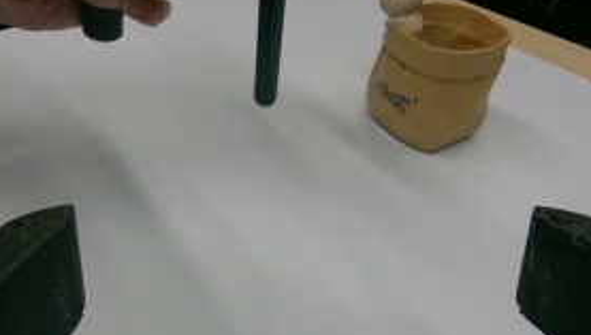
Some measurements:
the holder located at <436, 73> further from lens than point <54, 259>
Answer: Yes
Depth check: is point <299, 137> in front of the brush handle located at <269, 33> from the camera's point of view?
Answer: No
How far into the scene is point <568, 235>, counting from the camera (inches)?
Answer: Its depth is about 3.2 in.
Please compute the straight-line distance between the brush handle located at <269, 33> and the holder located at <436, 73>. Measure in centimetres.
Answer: I get 12.7 cm.
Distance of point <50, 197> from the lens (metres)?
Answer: 0.286 m or so.
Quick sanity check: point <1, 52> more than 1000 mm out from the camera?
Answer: No
